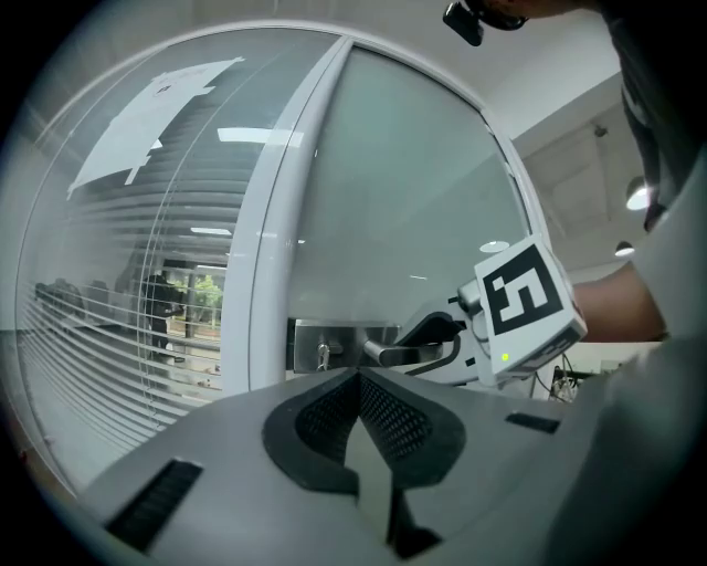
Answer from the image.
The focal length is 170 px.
Find the distance between the handle at x=400, y=353 and the camera. (Unit: centimetres) Just the number. -> 18.8
What's the camera's distance to the surface at x=397, y=209? (Unit: centimetres) Just the number. -> 29.5
Distance between the handle at x=400, y=353 and the surface at x=397, y=209 please
(Unit: centimetres) Just the number. -> 24.9
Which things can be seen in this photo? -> A frosted glass door with a metal handle and a key in its lock, a window with blinds, taped-up paper, ceiling lights, a gripper, a cube with a black-and-white marker, and part of a person.
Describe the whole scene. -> A fisheye view shows a gripper in front of a white-framed frosted glass door with a metal handle. On the left is a glass panel with horizontal blinds and a sheet of paper taped up. On the right, part of a person is visible behind a device carrying a black-and-white square marker.
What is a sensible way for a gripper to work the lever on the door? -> Grip it gently and turn it downward.
Tell me the distance from the viewpoint to the surface at x=383, y=252. (Unit: centimetres) Just the number. -> 27.4
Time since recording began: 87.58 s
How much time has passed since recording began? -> 87.58 seconds
